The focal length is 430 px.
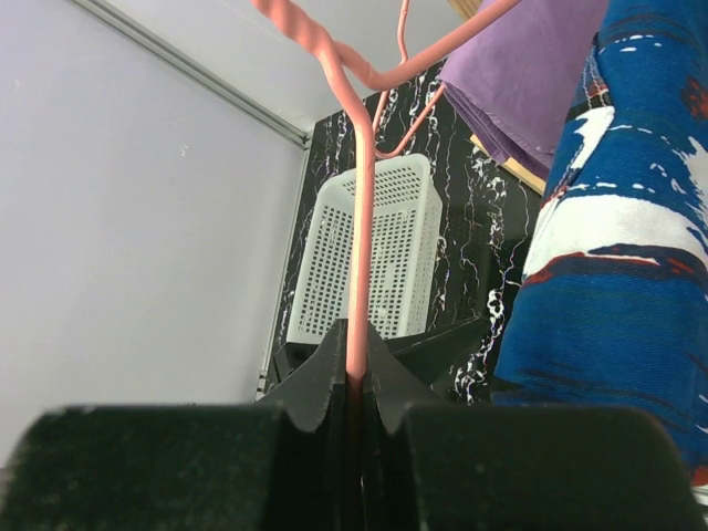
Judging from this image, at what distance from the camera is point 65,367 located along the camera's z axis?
2.543 feet

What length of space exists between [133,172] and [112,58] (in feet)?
0.766

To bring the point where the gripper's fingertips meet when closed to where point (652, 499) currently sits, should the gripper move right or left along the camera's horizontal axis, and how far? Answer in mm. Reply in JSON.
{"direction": "right", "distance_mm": 22}

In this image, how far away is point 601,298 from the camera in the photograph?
173 mm

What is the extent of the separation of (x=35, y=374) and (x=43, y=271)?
0.589 feet

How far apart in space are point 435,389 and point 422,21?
661 millimetres

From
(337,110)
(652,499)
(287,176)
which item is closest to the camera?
(652,499)

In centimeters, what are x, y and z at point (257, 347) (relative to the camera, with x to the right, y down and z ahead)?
(-24.8, 19.0, 106.1)

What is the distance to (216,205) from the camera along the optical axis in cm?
101.2

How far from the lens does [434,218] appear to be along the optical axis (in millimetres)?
710

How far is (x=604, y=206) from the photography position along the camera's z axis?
0.184 m

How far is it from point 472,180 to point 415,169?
4.07 inches

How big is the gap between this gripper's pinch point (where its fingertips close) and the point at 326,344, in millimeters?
36

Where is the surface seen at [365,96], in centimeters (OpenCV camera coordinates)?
(1.7, -41.0, 102.2)

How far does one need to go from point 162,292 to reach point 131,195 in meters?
0.209

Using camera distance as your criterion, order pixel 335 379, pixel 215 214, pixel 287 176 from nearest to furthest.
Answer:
1. pixel 335 379
2. pixel 215 214
3. pixel 287 176

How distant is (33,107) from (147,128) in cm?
19.7

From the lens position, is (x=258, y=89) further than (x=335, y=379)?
Yes

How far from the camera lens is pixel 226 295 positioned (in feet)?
3.321

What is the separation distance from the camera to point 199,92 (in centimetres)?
100.4

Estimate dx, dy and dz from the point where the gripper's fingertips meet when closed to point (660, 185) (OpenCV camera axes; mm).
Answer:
(129, -55, 30)

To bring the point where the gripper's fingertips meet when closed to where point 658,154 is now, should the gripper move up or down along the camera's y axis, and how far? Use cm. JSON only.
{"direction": "up", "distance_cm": 6.9}

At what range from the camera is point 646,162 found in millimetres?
183

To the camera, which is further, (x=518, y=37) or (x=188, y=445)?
(x=518, y=37)

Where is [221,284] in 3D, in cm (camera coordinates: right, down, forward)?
(-31.8, 3.4, 100.7)

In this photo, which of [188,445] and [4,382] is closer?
[188,445]

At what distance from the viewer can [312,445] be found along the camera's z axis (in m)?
0.044
